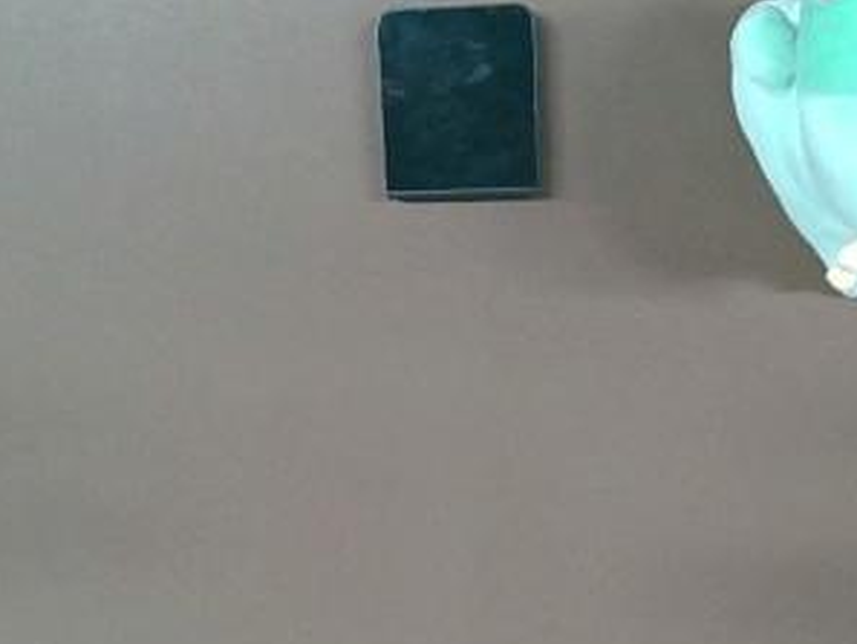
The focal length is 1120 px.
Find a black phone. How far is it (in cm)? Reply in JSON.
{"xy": [460, 93], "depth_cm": 51.4}
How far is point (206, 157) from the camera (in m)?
0.536
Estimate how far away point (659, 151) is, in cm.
51.8
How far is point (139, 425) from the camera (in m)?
0.571
